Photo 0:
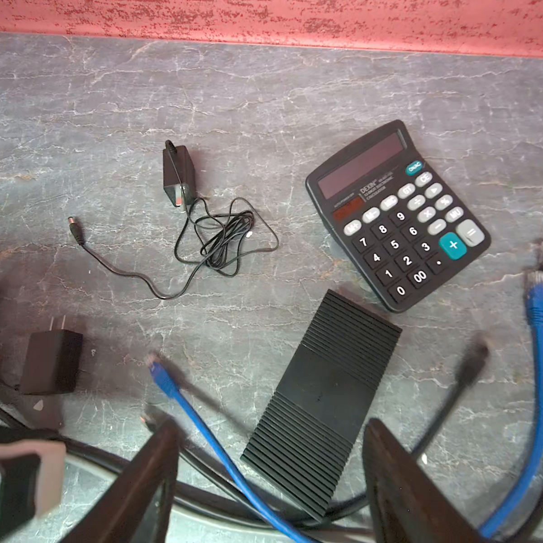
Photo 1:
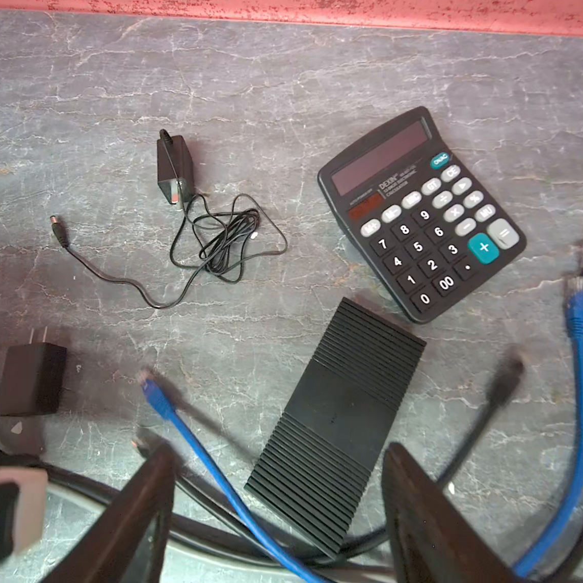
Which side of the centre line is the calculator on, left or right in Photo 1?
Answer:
Right.
